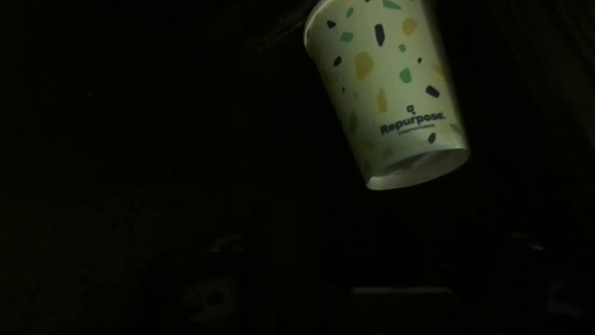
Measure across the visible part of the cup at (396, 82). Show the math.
True span ≈ 6.7 cm
Edges: (333, 105), (444, 66)
Span in pixels = sqrt((444 - 333)^2 + (105 - 66)^2) = 118 px
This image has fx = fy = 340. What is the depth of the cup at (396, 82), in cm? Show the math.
Distance from the camera = focal length * true span / span in pixels = 340 * 6.7 / 118 = 19.3 cm
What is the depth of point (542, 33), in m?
0.146
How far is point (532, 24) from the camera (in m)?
0.150
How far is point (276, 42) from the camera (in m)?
0.249
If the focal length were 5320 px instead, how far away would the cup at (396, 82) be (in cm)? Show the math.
Distance from the camera = focal length * true span / span in pixels = 5320 * 6.7 / 118 = 302.1 cm
